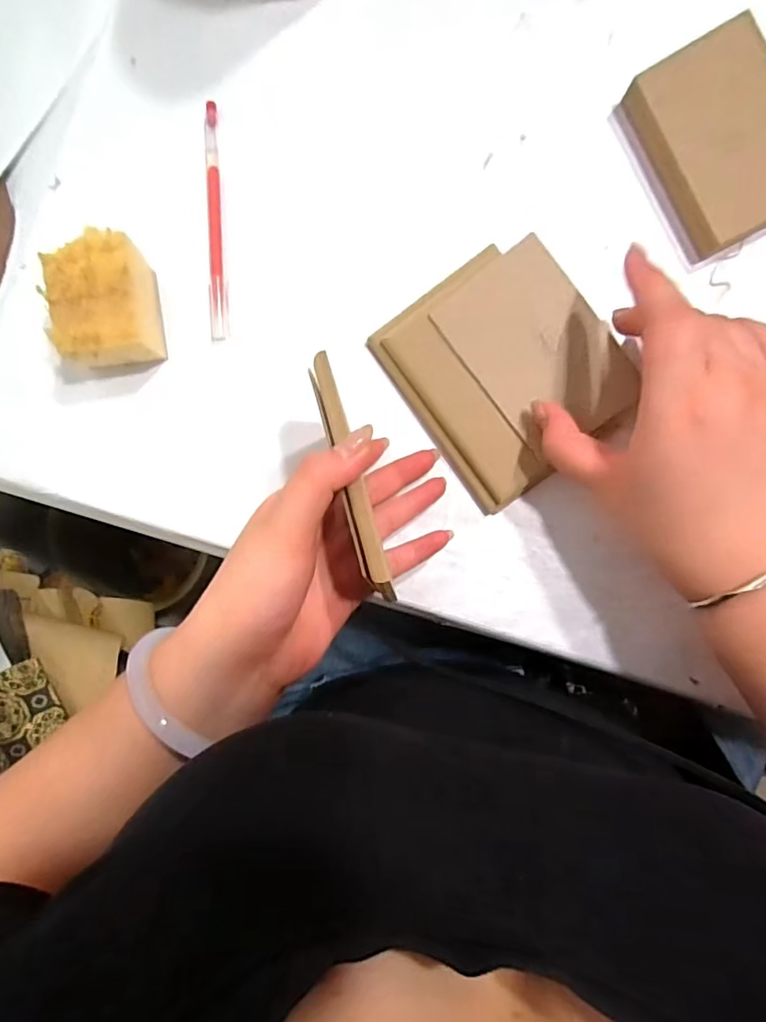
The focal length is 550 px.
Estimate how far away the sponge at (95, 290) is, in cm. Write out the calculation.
Opposite edges: (103, 229), (103, 369)
Real span ≈ 8.8 cm
Span in pixels = 369 - 229 = 140 px
Distance = focal length × real span / span in pixels = 550 × 8.8 / 140 = 34.6 cm
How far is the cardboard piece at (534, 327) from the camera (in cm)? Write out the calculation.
Opposite edges: (477, 271), (600, 431)
Real span ≈ 11.8 cm
Span in pixels = √((600 - 477)² + (431 - 271)²) = 202 px
Distance = focal length × real span / span in pixels = 550 × 11.8 / 202 = 32.1 cm
